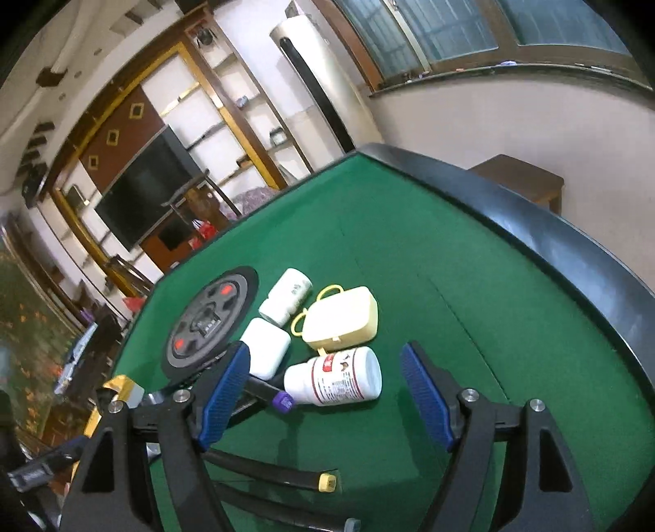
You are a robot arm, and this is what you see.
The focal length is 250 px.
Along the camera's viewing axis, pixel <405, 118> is 1.44 m out.
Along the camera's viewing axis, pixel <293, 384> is 0.16 m out.
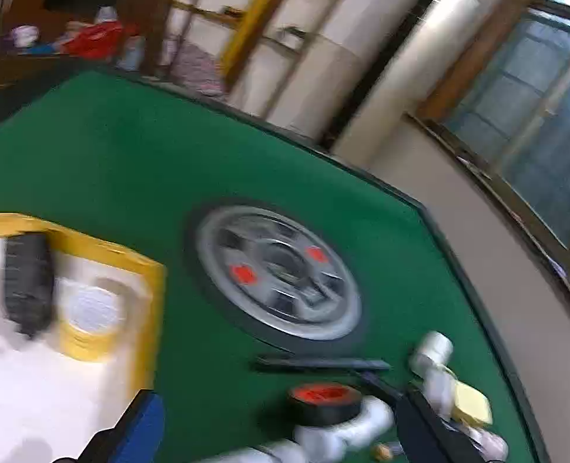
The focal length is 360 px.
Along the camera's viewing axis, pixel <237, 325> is 0.29 m out.
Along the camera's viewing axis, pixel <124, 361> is 0.21 m out.
